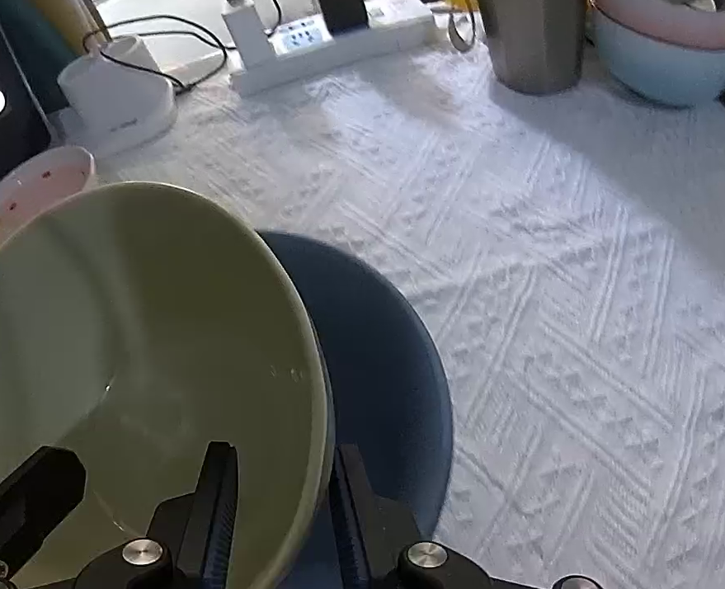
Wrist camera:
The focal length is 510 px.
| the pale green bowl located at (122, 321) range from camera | 14.8 cm. |
